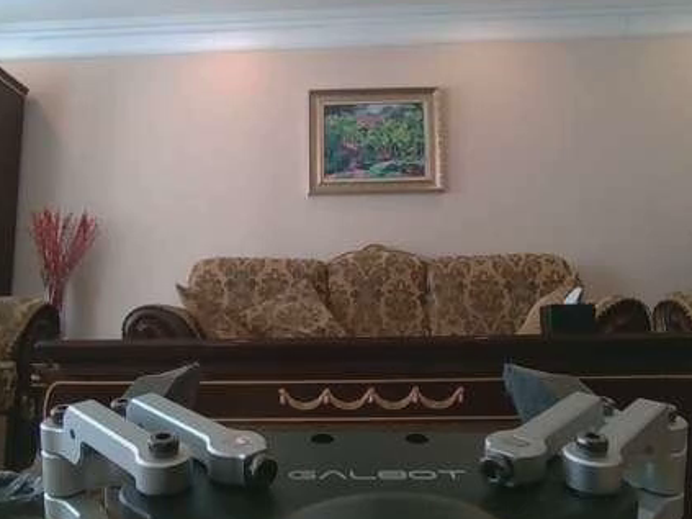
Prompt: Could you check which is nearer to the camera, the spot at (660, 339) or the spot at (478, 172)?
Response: The spot at (660, 339)

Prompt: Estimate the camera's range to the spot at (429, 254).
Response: 11.9 feet

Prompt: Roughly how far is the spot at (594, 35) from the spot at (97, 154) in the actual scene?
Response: 10.0 feet

